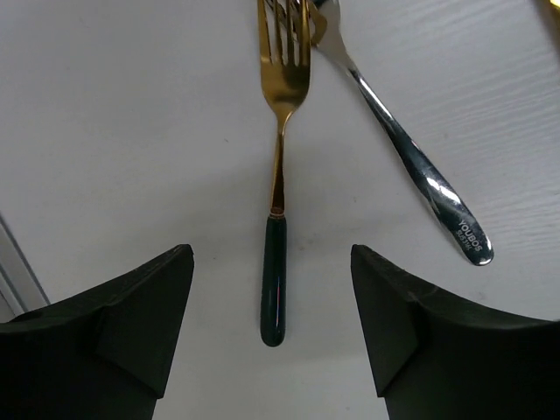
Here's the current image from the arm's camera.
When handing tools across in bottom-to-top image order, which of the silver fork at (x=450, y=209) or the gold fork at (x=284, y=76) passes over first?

the silver fork

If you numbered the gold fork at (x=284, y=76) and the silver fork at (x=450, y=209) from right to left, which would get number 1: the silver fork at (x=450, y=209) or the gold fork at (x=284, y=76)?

the silver fork

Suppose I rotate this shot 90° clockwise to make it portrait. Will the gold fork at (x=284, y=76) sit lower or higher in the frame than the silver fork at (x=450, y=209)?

higher

